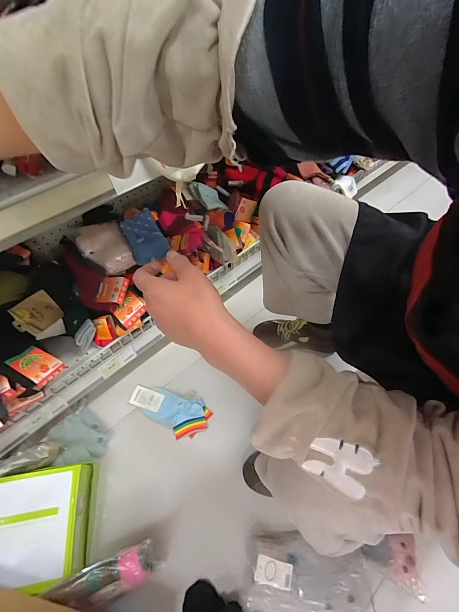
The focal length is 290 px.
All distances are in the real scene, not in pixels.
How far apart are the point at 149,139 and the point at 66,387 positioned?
24.37 inches

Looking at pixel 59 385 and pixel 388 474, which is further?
pixel 59 385

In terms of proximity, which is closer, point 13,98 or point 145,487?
point 13,98

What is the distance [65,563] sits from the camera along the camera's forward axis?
0.511 metres

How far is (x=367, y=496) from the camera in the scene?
8.53 inches

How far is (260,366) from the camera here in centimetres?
24.7

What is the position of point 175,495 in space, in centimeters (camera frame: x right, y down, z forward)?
(-11.8, 41.2, 63.9)

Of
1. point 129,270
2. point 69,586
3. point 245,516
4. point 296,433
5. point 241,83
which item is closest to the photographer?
point 241,83

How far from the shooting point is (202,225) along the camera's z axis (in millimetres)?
786

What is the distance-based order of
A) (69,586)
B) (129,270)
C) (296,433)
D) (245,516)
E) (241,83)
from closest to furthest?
(241,83) → (296,433) → (69,586) → (245,516) → (129,270)

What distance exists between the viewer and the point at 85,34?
0.605 feet

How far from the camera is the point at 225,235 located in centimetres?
78.2

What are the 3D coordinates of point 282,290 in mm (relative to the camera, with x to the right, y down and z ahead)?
(128, -37, 707)

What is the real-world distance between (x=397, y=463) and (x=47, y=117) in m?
0.343

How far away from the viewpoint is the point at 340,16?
0.526ft

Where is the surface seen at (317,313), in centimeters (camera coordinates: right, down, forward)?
(21.2, 1.8, 70.7)

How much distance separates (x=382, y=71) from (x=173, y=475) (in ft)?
2.442

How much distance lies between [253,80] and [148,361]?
2.337 ft

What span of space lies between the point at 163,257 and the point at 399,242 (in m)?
0.499

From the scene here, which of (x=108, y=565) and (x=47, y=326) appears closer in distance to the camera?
(x=108, y=565)

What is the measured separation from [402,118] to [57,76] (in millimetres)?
223

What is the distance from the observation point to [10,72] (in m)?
0.190

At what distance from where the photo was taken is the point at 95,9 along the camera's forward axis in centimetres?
18.5
